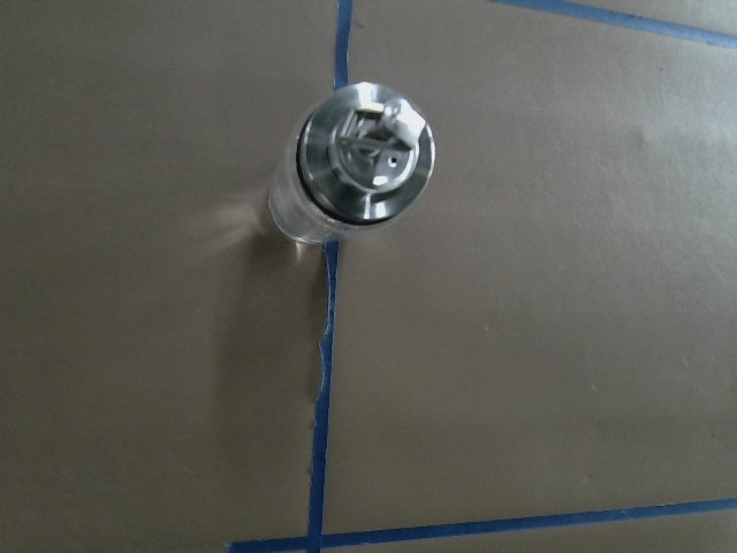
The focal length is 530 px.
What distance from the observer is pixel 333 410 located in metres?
0.372

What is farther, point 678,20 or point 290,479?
point 678,20

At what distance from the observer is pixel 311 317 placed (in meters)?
0.365

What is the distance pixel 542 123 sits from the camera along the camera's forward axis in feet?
1.321

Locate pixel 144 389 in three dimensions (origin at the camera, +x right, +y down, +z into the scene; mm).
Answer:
(-144, 73, 339)

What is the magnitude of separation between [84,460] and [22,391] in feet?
0.186

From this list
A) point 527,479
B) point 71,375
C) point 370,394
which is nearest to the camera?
point 71,375

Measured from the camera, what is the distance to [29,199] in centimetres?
31.7

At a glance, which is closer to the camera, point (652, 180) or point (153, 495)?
point (153, 495)

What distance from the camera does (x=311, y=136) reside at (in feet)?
0.663

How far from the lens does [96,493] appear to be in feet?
1.100

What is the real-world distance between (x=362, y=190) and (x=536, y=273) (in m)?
0.245

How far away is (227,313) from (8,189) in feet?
0.481

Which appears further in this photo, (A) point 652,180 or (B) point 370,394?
(A) point 652,180

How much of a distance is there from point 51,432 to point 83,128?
0.614 ft

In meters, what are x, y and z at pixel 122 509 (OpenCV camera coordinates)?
(-0.158, 0.150, 0.339)

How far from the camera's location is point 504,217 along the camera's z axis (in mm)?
399

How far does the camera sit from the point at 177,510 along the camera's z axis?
1.144ft

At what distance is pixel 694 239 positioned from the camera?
445mm

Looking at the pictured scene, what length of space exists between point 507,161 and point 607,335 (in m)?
0.163

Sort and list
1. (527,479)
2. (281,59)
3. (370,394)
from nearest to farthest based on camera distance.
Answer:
(281,59)
(370,394)
(527,479)

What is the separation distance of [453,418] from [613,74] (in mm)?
294

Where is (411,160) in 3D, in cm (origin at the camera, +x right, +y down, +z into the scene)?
(1.6, -4.3, 20.1)
